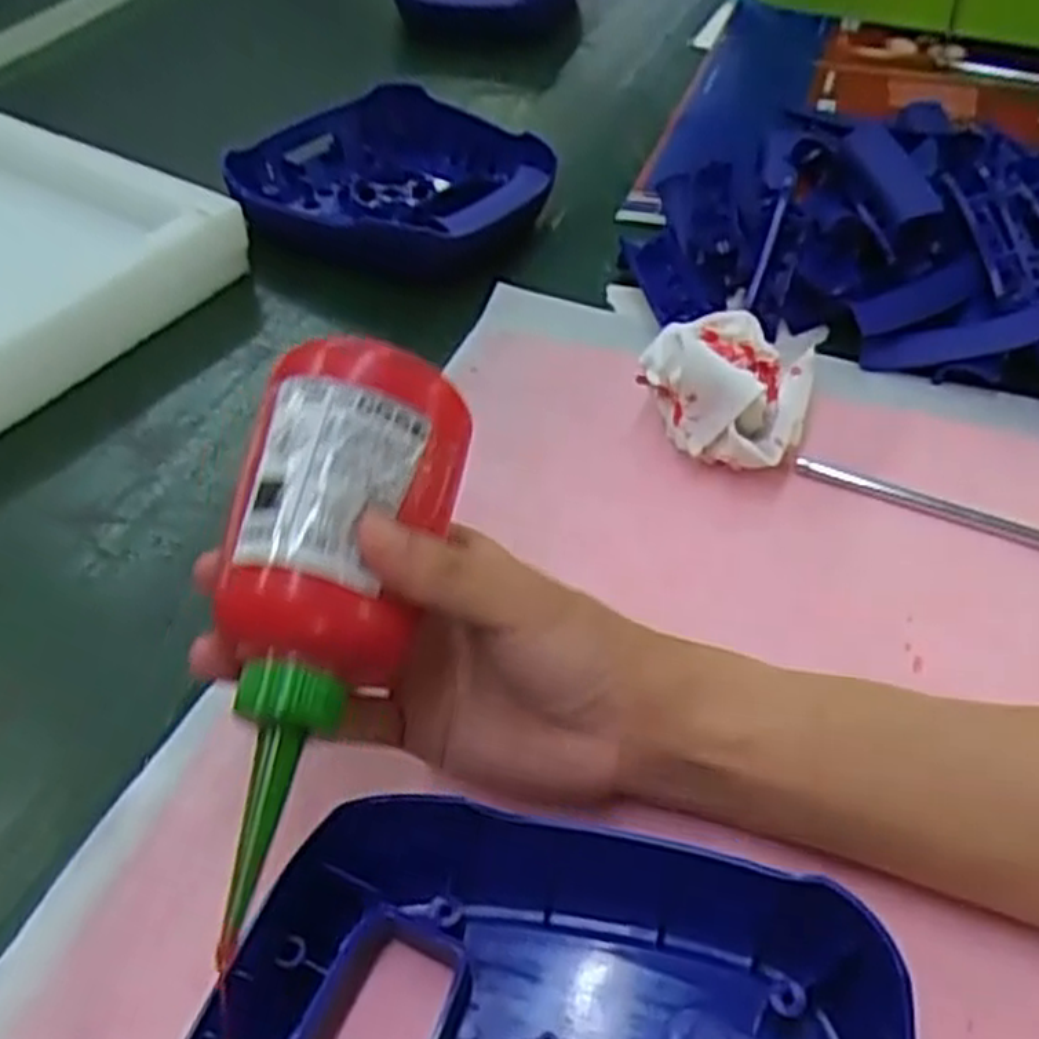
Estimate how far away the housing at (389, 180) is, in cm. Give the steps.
Edges: (227, 153), (497, 250)
Real size ≈ 17.7 cm
Apparent size = √((497 - 227)² + (250 - 153)²) = 287 px
Focal length ≈ 1040 px
Depth = focal length × real size / apparent size = 1040 × 17.7 / 287 = 64.1 cm
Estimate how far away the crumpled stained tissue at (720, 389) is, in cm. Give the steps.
Edges: (636, 380), (814, 380)
Real size ≈ 8.0 cm
Apparent size = 814 - 636 = 178 px
Depth = focal length × real size / apparent size = 1040 × 8.0 / 178 = 46.7 cm
